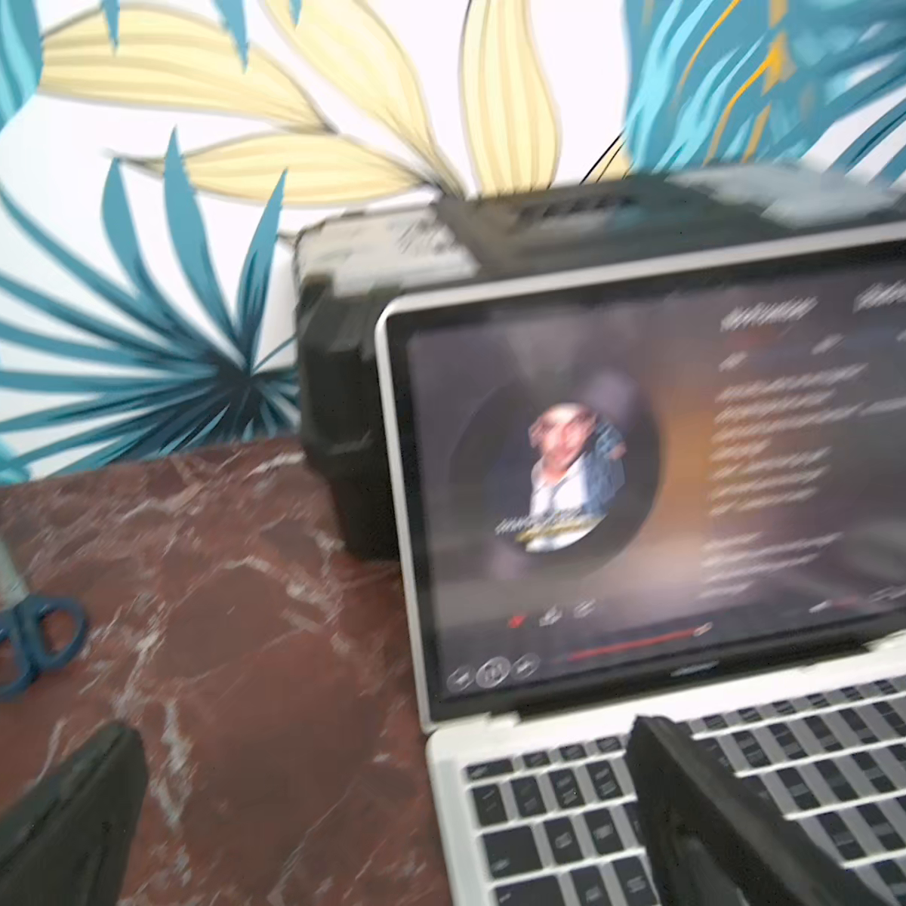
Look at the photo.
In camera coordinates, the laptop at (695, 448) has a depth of 24 centimetres.
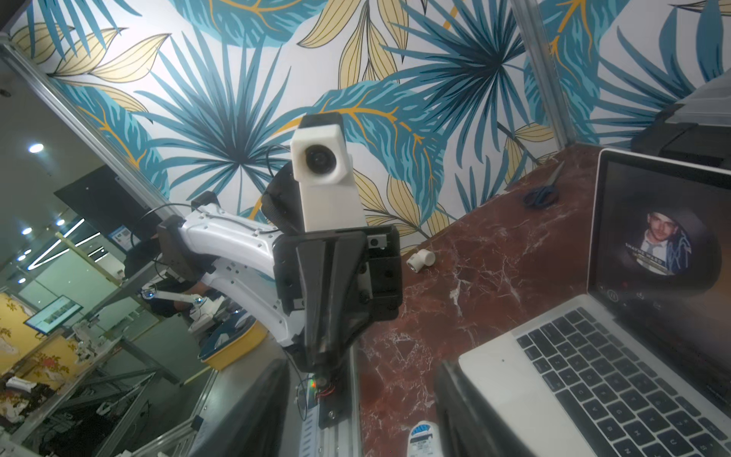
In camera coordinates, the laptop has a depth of 30 centimetres.
